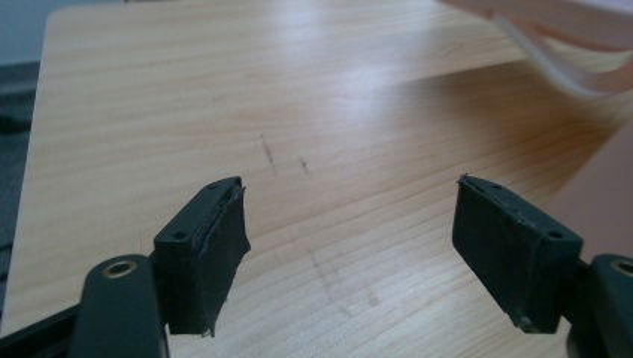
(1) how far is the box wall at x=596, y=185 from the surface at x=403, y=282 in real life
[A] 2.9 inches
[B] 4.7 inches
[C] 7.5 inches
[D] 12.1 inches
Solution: B
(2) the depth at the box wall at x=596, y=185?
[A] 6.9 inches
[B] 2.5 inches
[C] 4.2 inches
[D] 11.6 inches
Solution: A
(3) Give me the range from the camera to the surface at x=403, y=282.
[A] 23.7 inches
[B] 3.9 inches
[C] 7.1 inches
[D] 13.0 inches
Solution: C
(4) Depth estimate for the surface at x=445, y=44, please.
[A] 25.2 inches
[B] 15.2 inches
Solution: B
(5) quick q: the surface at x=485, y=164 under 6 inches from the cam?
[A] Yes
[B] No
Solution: B
